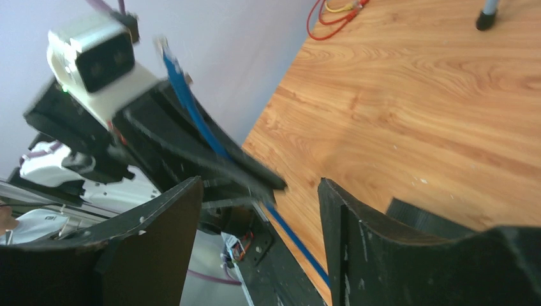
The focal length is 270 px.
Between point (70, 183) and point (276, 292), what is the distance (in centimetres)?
40.3

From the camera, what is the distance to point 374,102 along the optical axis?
1.523ft

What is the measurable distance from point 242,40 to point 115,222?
2.394 feet

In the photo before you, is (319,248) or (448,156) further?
(319,248)

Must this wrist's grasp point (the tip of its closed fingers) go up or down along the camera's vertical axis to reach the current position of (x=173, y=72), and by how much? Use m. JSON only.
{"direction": "up", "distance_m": 0.070}

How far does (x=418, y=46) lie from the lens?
17.31 inches

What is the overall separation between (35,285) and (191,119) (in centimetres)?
16.5

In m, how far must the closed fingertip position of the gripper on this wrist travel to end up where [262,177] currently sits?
0.048

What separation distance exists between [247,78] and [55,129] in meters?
0.591

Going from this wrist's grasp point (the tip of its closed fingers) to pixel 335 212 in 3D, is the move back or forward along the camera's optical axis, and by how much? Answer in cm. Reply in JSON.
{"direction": "back", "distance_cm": 4.3}

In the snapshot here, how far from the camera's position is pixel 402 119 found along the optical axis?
0.406 m

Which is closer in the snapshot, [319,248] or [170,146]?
[170,146]

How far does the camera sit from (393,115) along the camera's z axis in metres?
0.423

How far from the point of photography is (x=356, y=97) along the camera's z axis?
504 millimetres

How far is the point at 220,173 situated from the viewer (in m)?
0.212

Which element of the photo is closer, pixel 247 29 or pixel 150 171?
pixel 150 171

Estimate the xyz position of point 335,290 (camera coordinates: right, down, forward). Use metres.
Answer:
(0.027, 0.055, 0.108)

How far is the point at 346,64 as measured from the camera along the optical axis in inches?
22.51

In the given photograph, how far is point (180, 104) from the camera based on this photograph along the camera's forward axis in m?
0.205

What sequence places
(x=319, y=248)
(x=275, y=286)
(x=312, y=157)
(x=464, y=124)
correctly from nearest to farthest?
(x=464, y=124) → (x=319, y=248) → (x=275, y=286) → (x=312, y=157)

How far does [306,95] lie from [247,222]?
31.9 cm

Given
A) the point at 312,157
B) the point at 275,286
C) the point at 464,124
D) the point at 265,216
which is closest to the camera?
the point at 464,124

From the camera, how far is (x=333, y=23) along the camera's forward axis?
680 millimetres

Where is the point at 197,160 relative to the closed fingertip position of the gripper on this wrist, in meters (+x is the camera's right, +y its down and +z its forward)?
(-0.044, -0.012, 0.046)

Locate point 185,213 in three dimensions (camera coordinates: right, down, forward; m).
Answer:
(-0.036, 0.027, 0.121)

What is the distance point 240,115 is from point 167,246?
2.390 feet

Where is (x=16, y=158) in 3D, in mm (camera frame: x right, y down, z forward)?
(-565, 16, 610)
